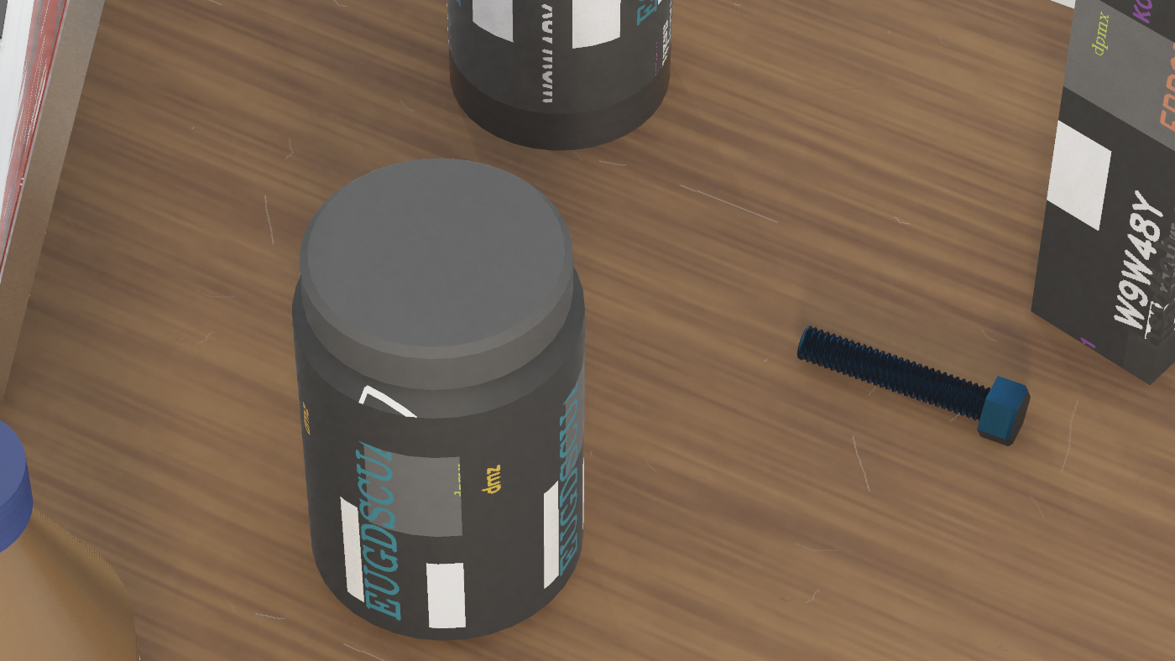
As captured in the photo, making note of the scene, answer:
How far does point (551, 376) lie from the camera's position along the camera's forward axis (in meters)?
0.86

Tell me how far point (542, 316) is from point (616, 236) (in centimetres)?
17.3

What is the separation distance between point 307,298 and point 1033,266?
24.7 centimetres

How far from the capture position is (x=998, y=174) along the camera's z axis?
1.03 m

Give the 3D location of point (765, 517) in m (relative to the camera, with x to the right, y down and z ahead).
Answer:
(0.047, 0.049, 0.947)

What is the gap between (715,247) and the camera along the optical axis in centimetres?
101.2

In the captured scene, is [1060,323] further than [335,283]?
Yes

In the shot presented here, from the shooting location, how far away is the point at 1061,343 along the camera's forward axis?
3.242 ft

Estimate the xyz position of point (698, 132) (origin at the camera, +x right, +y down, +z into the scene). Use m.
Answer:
(0.032, -0.057, 1.042)

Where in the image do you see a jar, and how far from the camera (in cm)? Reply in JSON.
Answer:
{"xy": [441, 398], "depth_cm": 84.7}

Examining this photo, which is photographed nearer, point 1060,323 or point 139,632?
point 139,632

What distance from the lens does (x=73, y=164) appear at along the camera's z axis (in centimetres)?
103.2

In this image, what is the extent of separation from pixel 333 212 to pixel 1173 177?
21.8cm

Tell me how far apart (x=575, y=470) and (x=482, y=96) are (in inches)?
6.73

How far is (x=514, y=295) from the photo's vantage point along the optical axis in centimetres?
84.6

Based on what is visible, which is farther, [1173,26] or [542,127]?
[542,127]

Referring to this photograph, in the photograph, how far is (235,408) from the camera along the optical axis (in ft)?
3.19

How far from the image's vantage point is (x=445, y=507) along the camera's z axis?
87.3 centimetres
